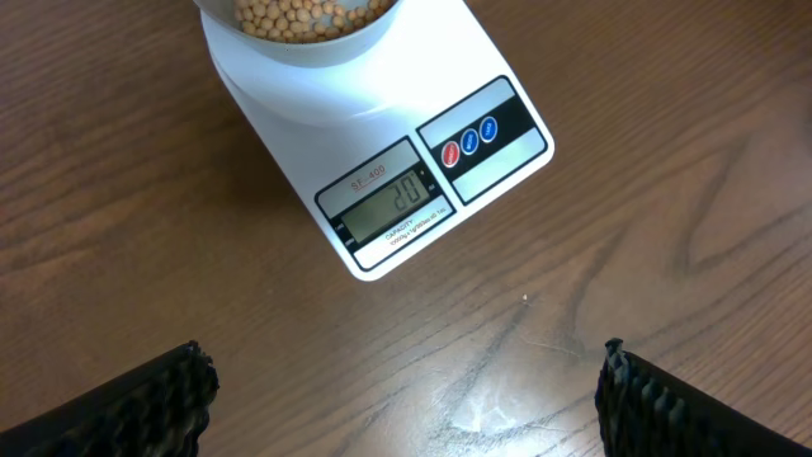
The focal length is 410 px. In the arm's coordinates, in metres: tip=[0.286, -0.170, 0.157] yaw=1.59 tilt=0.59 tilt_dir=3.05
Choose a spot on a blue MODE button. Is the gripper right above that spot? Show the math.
Blue MODE button: pixel (489, 127)
Spot straight below the gripper: (386, 316)
Offset right in the image ~ 0.060 m
Offset up in the image ~ 0.117 m
Image right, in the arm's axes = (cos(yaw), sin(yaw)) = (cos(1.59), sin(1.59)) = (-0.019, 1.000)
Image up, in the arm's axes = (-sin(yaw), cos(yaw)) = (-1.000, -0.019)
Move = offset right * image right + offset up * image up = 0.060 * (-0.019, 1.000) + 0.117 * (-1.000, -0.019) = (-0.118, 0.058) m
Target = tip + move = (0.286, -0.170) + (-0.118, 0.058) = (0.168, -0.112) m
Length of the move = sqrt((-0.118)**2 + 0.058**2) = 0.131 m
Lined up (within 0.02 m)? 0.131 >= 0.02, so no
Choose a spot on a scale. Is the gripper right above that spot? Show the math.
Scale: pixel (404, 133)
Spot straight below the gripper: (386, 316)
Offset right in the image ~ 0.007 m
Offset up in the image ~ 0.110 m
Image right, in the arm's axes = (cos(yaw), sin(yaw)) = (cos(1.59), sin(1.59)) = (-0.019, 1.000)
Image up, in the arm's axes = (-sin(yaw), cos(yaw)) = (-1.000, -0.019)
Move = offset right * image right + offset up * image up = 0.007 * (-0.019, 1.000) + 0.110 * (-1.000, -0.019) = (-0.110, 0.005) m
Target = tip + move = (0.286, -0.170) + (-0.110, 0.005) = (0.176, -0.165) m
Length of the move = sqrt((-0.110)**2 + 0.005**2) = 0.110 m
Lined up (within 0.02 m)? 0.110 >= 0.02, so no
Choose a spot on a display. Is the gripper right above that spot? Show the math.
Display: pixel (404, 194)
Spot straight below the gripper: (386, 316)
Offset right in the image ~ 0.008 m
Offset up in the image ~ 0.074 m
Image right, in the arm's axes = (cos(yaw), sin(yaw)) = (cos(1.59), sin(1.59)) = (-0.019, 1.000)
Image up, in the arm's axes = (-sin(yaw), cos(yaw)) = (-1.000, -0.019)
Move = offset right * image right + offset up * image up = 0.008 * (-0.019, 1.000) + 0.074 * (-1.000, -0.019) = (-0.074, 0.007) m
Target = tip + move = (0.286, -0.170) + (-0.074, 0.007) = (0.212, -0.163) m
Length of the move = sqrt((-0.074)**2 + 0.007**2) = 0.074 m
Lined up (within 0.02 m)? 0.074 >= 0.02, so no
